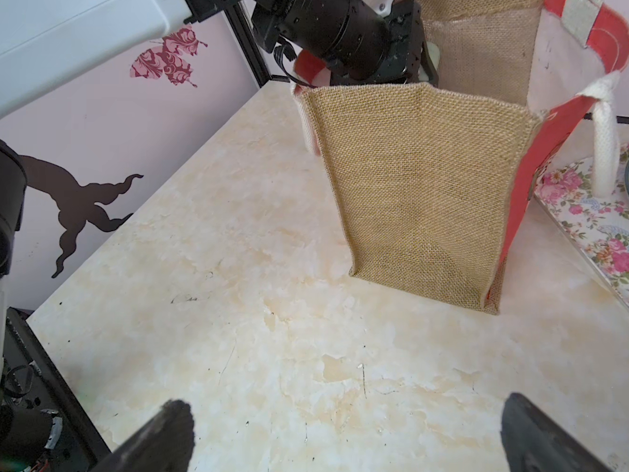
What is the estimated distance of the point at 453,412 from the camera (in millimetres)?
311

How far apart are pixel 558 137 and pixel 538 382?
0.744ft

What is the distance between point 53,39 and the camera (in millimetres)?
216

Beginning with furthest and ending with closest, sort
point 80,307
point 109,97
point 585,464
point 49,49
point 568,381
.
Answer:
point 109,97, point 80,307, point 568,381, point 49,49, point 585,464

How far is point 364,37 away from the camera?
0.908ft

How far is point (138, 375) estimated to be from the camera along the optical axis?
0.470 m

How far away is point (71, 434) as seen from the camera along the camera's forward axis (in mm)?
443

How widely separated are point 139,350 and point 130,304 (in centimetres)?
9.1

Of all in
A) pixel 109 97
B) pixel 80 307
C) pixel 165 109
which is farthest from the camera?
pixel 165 109

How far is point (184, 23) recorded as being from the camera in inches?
8.93

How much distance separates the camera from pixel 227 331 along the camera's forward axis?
46.0cm

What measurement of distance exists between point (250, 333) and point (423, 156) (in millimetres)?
316

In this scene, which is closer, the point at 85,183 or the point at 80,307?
the point at 80,307

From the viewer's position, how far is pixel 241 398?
1.305ft

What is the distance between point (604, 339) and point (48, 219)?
889 millimetres

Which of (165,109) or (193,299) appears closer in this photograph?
(193,299)

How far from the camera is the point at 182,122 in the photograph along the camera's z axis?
784 mm

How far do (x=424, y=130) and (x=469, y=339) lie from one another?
230 mm

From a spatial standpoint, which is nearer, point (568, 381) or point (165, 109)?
point (568, 381)

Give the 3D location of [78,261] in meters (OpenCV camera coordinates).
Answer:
(-0.488, 0.049, 0.720)

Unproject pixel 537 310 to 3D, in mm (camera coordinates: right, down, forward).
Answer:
(252, 78, 334)

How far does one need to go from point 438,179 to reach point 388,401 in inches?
8.92

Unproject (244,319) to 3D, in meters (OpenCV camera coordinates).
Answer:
(-0.096, 0.109, 0.461)
